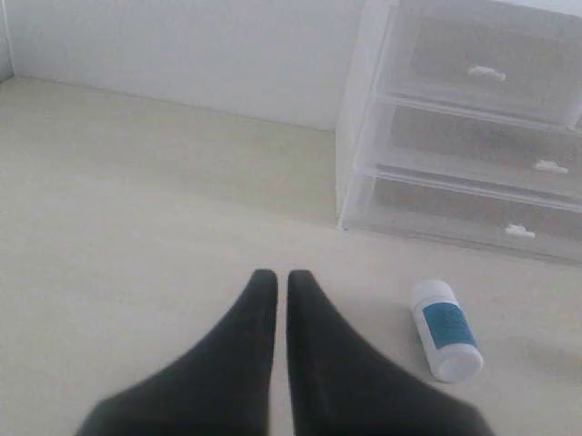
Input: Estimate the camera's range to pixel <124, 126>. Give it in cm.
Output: 59.7
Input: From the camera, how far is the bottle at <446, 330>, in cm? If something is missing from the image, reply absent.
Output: 32.6
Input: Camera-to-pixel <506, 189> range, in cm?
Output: 43.1
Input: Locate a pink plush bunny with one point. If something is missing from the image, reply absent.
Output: absent
